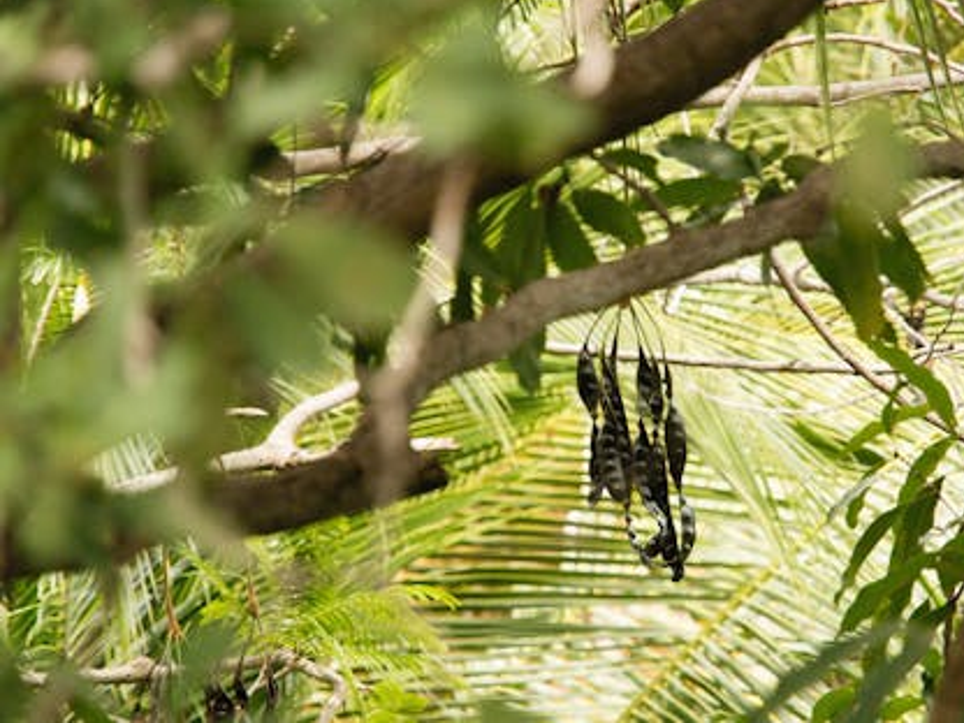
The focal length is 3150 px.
Find how much deeper the hanging seed pod at (587, 383) is than the point at (54, 446) in this image. Reply in plain English.
=> About 75 centimetres further away.
So how far away from us is the seed pod at (675, 446) in this picture? Reply in plain English.
=> Looks like 183 centimetres.
Give the depth of the twig at (930, 295) relative to the camera. Reply in plain English.
=> Its depth is about 252 centimetres.
